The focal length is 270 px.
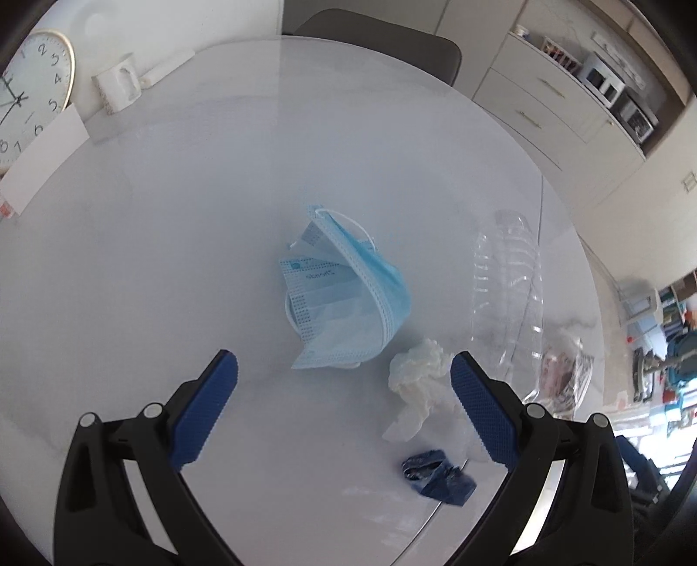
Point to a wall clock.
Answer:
(26, 96)

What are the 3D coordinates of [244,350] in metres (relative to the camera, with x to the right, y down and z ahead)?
(-0.075, 0.050, 0.188)

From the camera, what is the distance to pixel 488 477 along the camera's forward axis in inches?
6.78

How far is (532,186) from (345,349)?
416 mm

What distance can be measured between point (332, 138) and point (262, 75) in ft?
0.745

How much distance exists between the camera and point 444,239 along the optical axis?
25.8cm

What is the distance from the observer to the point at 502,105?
121.1cm

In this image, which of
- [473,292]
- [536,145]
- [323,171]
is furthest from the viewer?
[536,145]

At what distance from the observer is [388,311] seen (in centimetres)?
14.0

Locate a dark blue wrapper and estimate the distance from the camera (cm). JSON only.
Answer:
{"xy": [438, 477], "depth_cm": 15.5}

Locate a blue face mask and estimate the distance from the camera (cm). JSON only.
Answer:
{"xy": [346, 300], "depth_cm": 19.5}

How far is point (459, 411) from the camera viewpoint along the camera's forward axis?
0.638 ft

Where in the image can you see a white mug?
[116,87]

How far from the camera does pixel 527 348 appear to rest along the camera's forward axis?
0.229m

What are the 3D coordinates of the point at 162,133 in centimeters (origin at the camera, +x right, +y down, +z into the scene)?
(-24.7, -20.7, 26.1)

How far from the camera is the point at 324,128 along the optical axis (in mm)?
295

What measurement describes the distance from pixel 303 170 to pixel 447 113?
30.7 cm

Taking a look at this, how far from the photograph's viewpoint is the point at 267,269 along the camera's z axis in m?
0.215

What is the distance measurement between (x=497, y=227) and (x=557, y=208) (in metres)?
0.204

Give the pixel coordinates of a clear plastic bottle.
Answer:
(507, 283)

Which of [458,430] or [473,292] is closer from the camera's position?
[458,430]

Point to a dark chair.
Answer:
(375, 39)

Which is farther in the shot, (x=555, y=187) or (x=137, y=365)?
(x=555, y=187)
